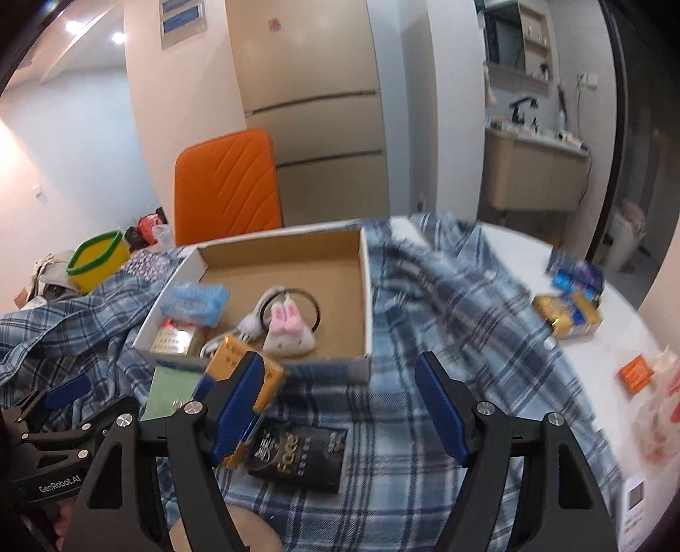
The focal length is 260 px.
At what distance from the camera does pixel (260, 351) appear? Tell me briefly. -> 23.6 centimeters.
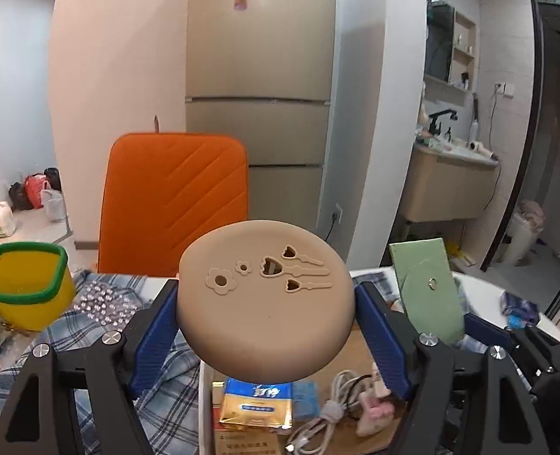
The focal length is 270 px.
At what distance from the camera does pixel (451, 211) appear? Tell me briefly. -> 140.2 centimeters.
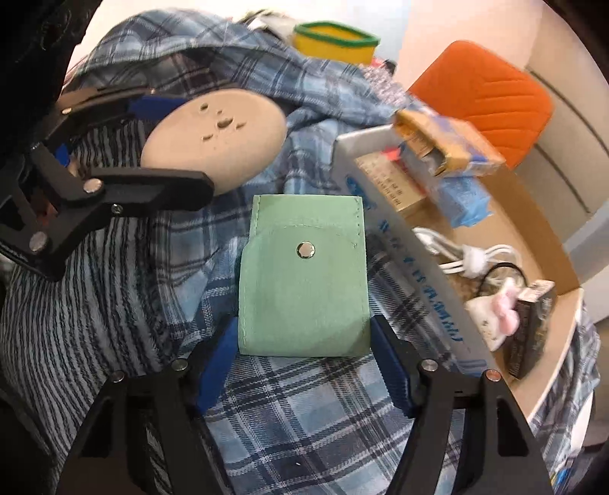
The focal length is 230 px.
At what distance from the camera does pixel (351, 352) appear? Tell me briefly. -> 11.1 centimeters.
